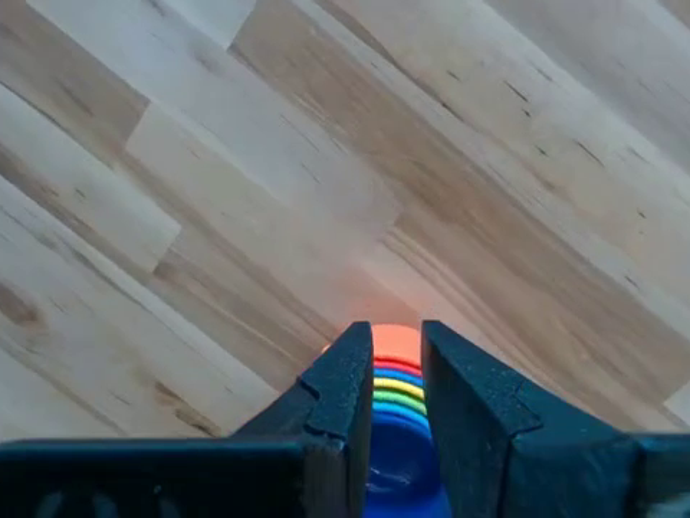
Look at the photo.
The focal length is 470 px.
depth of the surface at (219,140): 24.3 cm
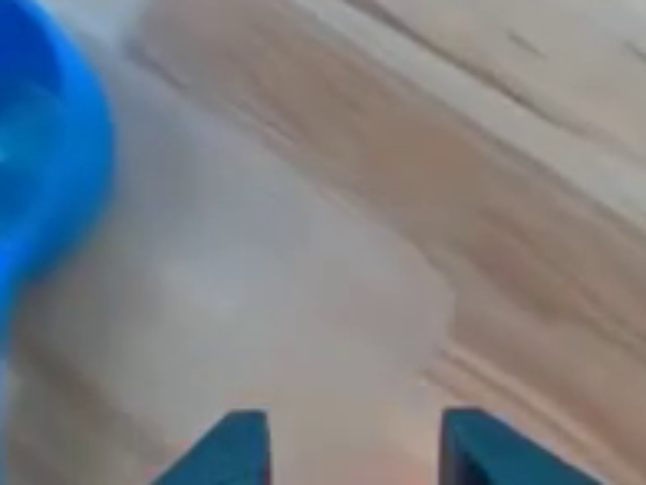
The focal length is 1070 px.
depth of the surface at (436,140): 27.9 cm
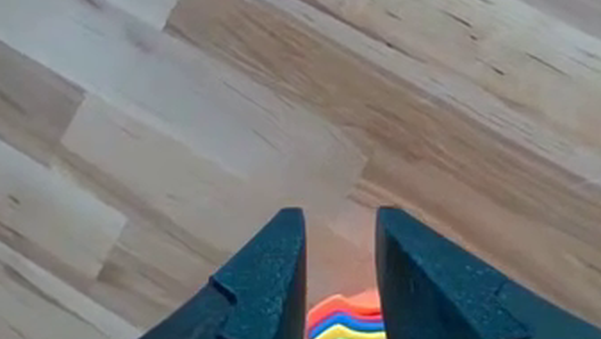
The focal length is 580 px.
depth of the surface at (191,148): 28.0 cm
